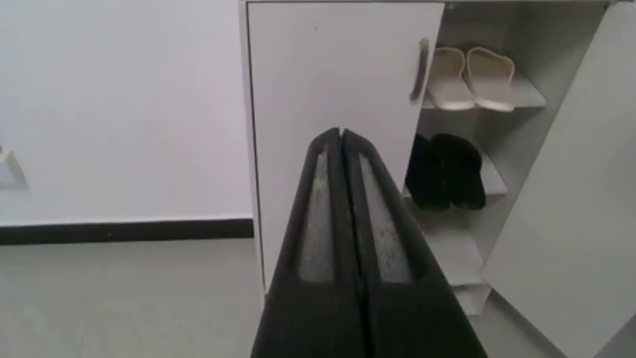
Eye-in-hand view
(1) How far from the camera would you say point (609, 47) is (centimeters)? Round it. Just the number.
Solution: 59
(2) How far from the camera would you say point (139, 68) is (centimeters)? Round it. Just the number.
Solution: 83
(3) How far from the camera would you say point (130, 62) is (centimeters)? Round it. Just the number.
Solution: 82
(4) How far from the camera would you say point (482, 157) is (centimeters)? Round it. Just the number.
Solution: 94
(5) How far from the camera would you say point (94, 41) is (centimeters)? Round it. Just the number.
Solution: 78
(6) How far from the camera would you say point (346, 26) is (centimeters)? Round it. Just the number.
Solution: 52
